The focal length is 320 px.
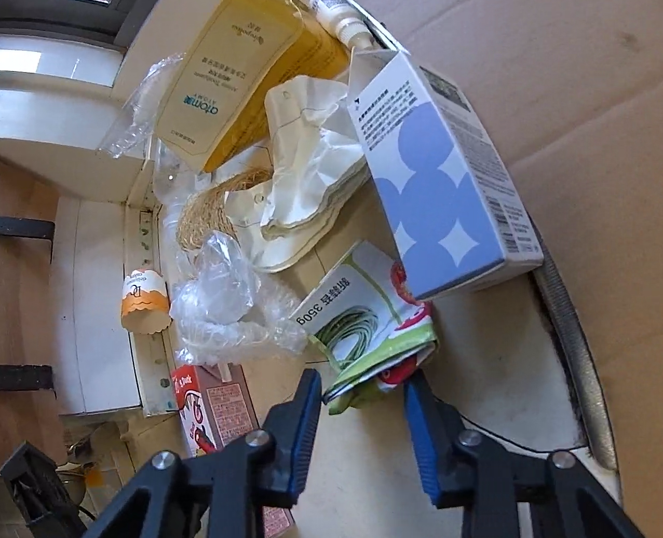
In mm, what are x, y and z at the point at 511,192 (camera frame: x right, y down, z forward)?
(60, -27, 94)

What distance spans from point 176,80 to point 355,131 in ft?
0.367

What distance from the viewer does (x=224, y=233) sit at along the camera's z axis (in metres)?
0.163

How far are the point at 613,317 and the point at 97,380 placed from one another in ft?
1.291

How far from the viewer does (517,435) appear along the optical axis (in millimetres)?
96

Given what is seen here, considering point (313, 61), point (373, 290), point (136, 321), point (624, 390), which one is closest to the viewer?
point (624, 390)

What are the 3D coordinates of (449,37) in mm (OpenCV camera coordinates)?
(53, -115, 117)

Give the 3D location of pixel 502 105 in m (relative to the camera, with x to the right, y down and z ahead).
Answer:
(0.066, -0.068, 0.101)

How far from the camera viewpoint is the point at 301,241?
0.149m

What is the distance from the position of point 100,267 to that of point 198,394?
241mm

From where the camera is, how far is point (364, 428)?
143 mm

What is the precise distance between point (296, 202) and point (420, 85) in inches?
2.92

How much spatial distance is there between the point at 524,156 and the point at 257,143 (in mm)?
184

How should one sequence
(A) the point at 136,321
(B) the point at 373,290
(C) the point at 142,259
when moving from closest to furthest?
(B) the point at 373,290 → (A) the point at 136,321 → (C) the point at 142,259

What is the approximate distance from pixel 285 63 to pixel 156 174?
0.151 metres

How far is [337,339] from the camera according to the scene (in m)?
0.145

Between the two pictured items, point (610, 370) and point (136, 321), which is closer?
point (610, 370)

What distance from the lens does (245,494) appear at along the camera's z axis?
0.057 meters

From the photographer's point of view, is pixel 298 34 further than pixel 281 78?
No

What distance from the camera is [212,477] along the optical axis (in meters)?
0.068

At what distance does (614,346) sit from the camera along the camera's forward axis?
0.231ft

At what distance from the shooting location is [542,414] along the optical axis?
90 millimetres
